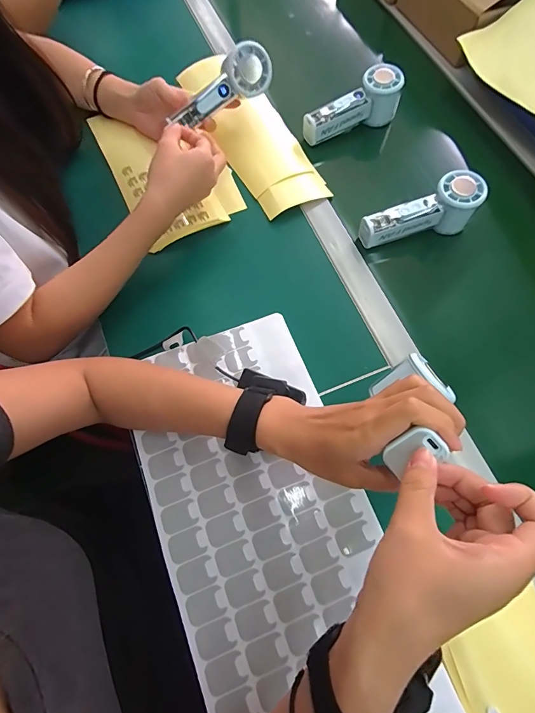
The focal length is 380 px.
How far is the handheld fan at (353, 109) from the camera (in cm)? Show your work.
Edges: (310, 146), (404, 77)
Physical size ≈ 17.5 cm
Size in the image = √((404 − 310)² + (146 − 77)²) = 117 px
Distance from the camera = focal length × physical size / size in the image = 380 × 17.5 / 117 = 56.8 cm
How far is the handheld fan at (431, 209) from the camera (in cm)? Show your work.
Edges: (364, 248), (486, 183)
Physical size ≈ 17.9 cm
Size in the image = √((486 − 364)² + (248 − 183)²) = 138 px
Distance from the camera = focal length × physical size / size in the image = 380 × 17.9 / 138 = 49.3 cm
